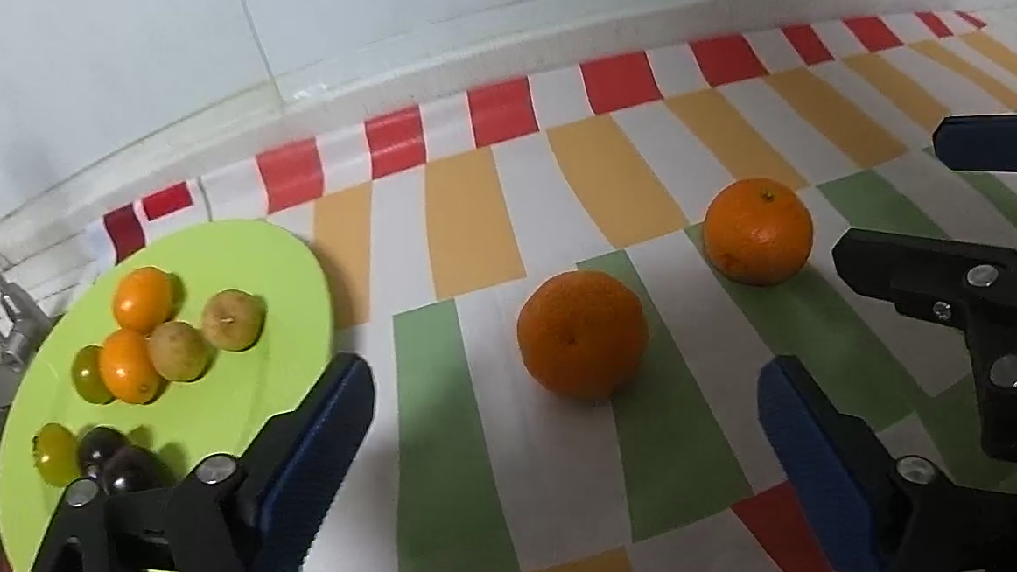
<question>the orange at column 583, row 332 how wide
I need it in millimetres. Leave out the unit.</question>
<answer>38</answer>
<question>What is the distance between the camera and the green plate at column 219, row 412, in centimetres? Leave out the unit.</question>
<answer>17.1</answer>
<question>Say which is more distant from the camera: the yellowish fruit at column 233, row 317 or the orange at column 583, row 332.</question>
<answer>yellowish fruit</answer>
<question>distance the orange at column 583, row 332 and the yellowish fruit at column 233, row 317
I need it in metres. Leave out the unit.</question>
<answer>0.142</answer>
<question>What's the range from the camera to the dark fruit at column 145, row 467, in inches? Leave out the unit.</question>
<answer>5.1</answer>
